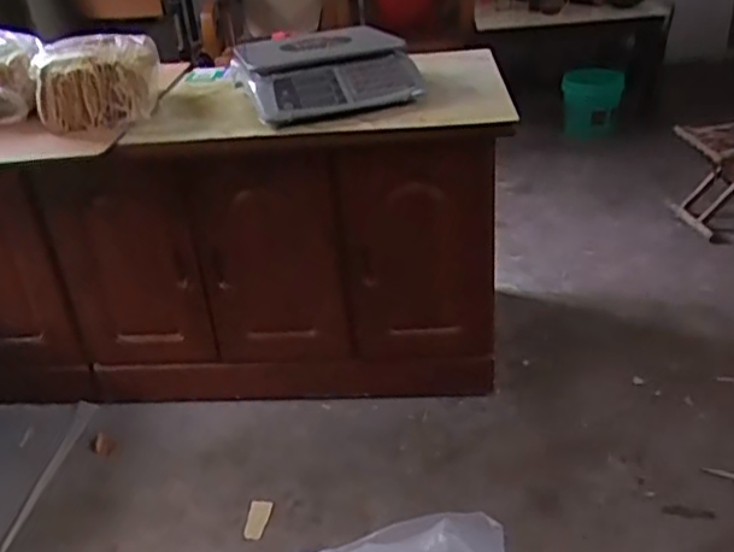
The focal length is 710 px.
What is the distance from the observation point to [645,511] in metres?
1.40

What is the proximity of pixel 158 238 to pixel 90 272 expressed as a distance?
0.639ft

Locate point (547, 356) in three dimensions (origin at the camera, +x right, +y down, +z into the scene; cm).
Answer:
(46.6, 20.6, 182.8)

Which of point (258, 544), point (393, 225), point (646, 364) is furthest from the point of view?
point (646, 364)

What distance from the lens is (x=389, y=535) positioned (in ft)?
2.50

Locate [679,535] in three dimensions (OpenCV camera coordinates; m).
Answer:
(0.588, 0.488, 1.340)

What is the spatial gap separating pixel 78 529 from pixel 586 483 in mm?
1022

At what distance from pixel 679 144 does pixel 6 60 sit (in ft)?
5.95

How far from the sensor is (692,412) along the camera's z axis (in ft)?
5.24

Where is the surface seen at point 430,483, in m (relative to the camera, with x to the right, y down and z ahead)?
(0.134, 0.436, 1.500)

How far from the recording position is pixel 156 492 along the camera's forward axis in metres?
1.53

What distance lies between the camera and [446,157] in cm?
138.7

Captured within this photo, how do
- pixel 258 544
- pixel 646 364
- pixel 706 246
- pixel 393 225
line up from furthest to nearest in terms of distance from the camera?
1. pixel 706 246
2. pixel 646 364
3. pixel 393 225
4. pixel 258 544

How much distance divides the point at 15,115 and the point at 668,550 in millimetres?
1575

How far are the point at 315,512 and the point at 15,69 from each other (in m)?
1.14

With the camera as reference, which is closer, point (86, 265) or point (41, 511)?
point (41, 511)

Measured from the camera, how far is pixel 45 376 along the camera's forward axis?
176.5cm

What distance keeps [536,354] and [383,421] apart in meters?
0.45

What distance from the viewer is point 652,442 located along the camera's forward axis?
153.6cm

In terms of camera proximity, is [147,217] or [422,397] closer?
[147,217]

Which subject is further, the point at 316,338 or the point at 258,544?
the point at 316,338

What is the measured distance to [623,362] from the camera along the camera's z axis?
1.76m

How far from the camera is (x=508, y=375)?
178.0cm
